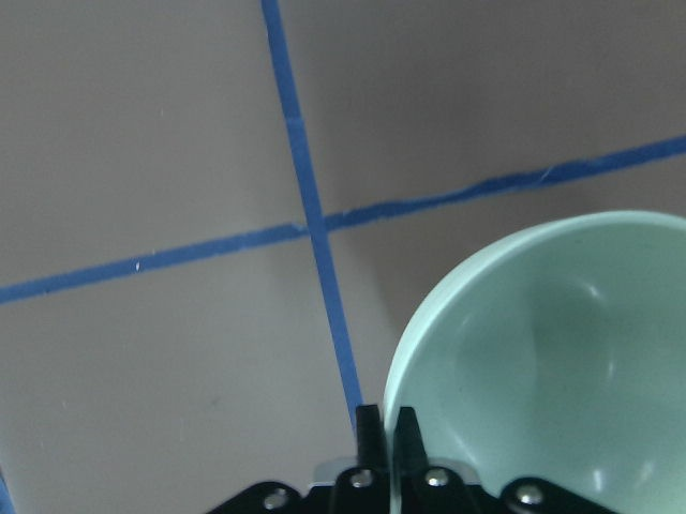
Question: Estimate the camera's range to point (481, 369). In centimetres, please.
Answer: 20.0

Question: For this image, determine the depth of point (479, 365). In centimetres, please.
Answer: 20.0

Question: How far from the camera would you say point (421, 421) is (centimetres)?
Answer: 19.3

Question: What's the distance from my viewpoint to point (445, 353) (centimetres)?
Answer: 19.8

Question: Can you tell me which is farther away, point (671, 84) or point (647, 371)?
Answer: point (671, 84)

